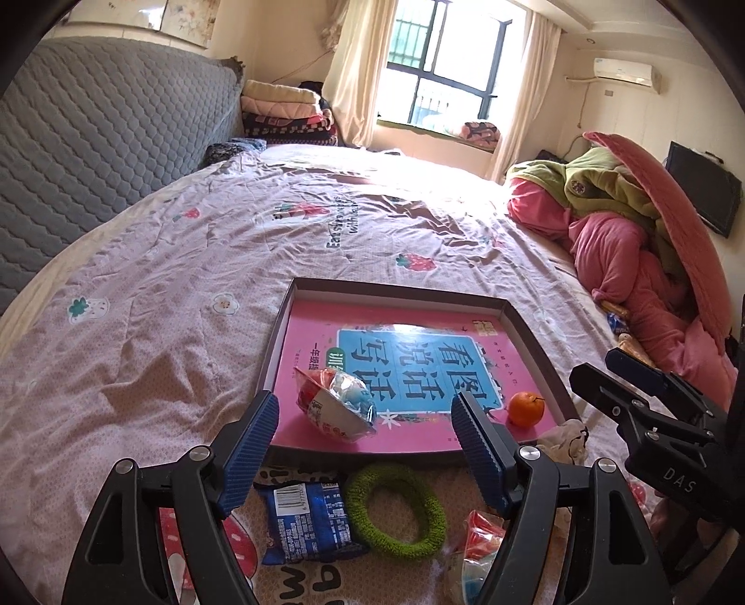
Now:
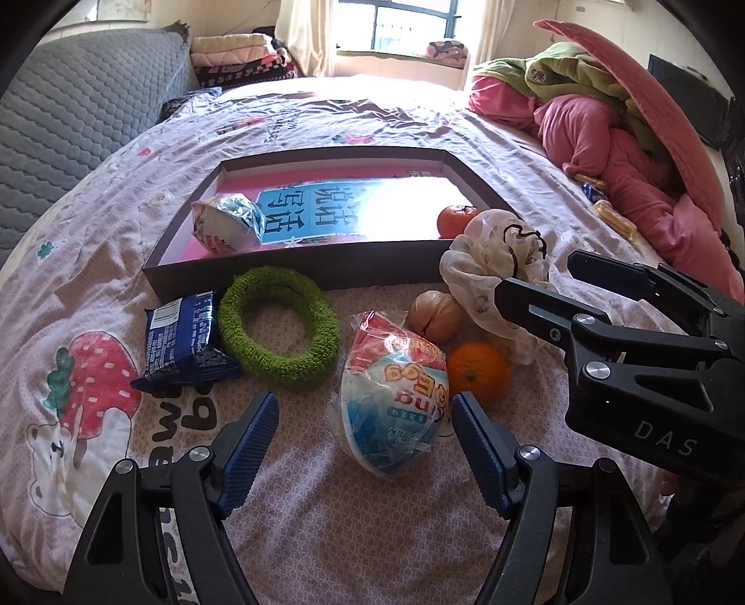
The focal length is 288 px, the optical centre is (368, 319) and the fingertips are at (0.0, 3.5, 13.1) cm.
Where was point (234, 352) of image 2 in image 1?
[367, 542]
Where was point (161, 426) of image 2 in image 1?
[286, 587]
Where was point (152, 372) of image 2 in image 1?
[293, 558]
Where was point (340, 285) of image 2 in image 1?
[433, 468]
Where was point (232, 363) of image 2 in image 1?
[364, 549]
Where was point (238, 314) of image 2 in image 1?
[366, 508]
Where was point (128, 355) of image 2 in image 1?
[237, 522]
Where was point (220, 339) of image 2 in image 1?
[354, 532]
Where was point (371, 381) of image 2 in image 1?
[482, 569]
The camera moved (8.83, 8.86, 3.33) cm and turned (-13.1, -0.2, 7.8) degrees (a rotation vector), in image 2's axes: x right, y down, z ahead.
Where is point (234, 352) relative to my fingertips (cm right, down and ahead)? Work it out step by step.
Same point in image 1: (367, 542)
Lens distortion: too large to triangulate
Depth ≈ 14.0 cm
Right of the camera ≈ -7.1 cm
Down from the camera ≈ 1.7 cm
From the fingertips = (right, down, depth) - fingertips = (-7.1, 1.7, 14.0) - (0.0, 3.5, 13.1) = (-7.1, -1.8, 0.9) cm
Between the fingers? no
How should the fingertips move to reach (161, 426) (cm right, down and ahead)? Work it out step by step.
Same point in image 1: (286, 587)
Lens distortion: too large to triangulate
Depth ≈ 12.5 cm
Right of the camera ≈ -11.9 cm
Down from the camera ≈ 6.2 cm
From the fingertips = (right, down, depth) - fingertips = (-11.9, 6.2, 12.5) - (0.0, 3.5, 13.1) = (-11.9, 2.7, -0.6) cm
Between the fingers? no
